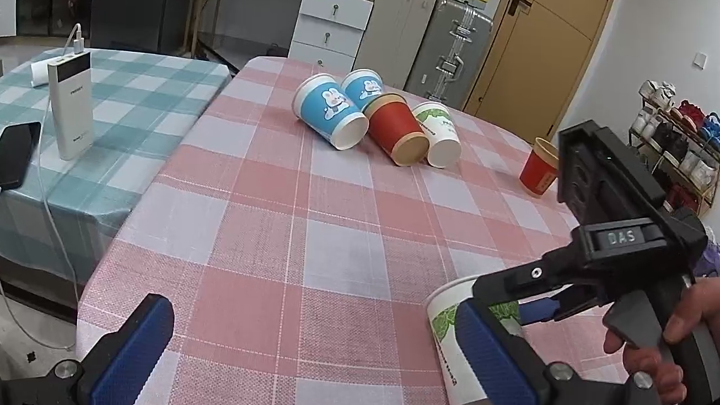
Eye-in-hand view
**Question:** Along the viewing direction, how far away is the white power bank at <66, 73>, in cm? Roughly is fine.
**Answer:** ~34 cm

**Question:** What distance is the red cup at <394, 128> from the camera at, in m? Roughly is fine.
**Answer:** ~0.42 m

